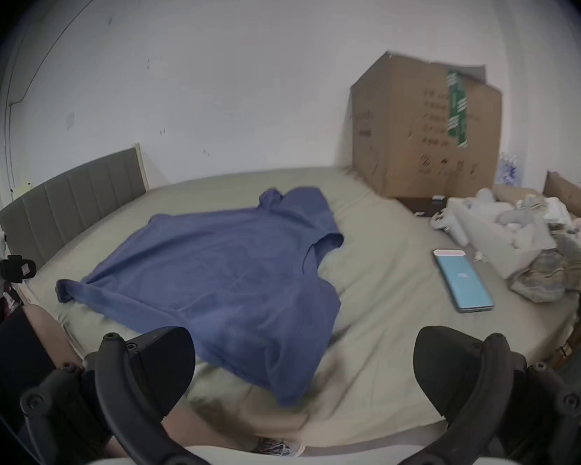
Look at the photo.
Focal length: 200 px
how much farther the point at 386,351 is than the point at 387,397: 2 in
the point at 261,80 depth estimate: 38 in
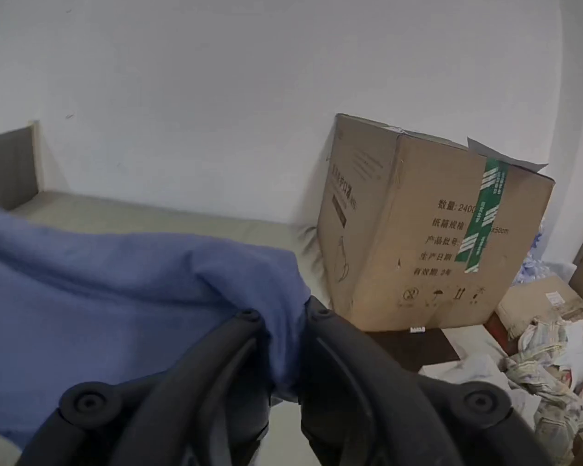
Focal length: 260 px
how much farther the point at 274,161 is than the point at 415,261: 19 in
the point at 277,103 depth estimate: 37 in
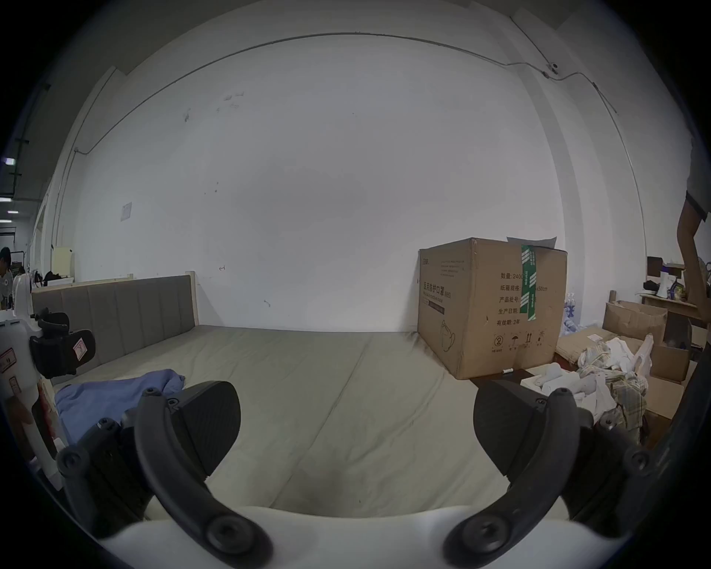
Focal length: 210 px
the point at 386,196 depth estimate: 47 in
